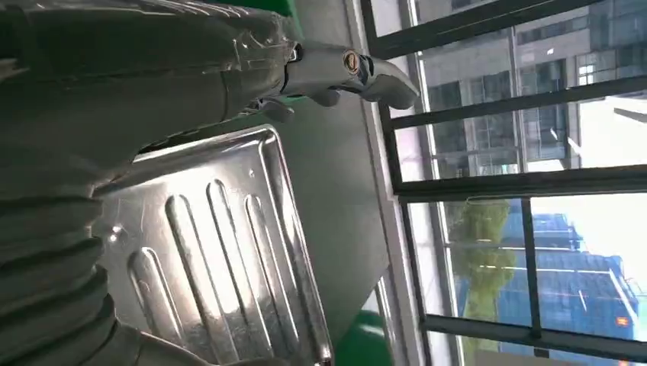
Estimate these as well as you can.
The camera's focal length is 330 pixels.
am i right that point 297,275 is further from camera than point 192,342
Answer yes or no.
yes
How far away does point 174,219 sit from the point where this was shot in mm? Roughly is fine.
263
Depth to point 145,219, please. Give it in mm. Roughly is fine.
242
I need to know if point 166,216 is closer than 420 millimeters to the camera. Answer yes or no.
yes
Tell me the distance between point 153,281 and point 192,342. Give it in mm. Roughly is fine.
65
